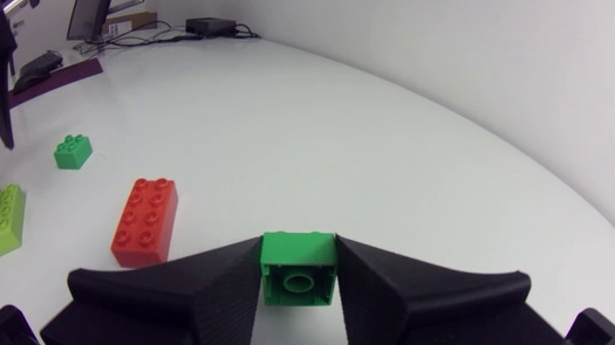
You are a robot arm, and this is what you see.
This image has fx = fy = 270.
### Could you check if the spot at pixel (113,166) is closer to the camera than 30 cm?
Yes

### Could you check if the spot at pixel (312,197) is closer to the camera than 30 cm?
Yes

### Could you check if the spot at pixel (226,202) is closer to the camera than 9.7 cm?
No

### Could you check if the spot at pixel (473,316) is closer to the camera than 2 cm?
No

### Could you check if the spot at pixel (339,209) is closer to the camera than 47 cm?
Yes

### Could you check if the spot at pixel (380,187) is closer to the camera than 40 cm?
Yes

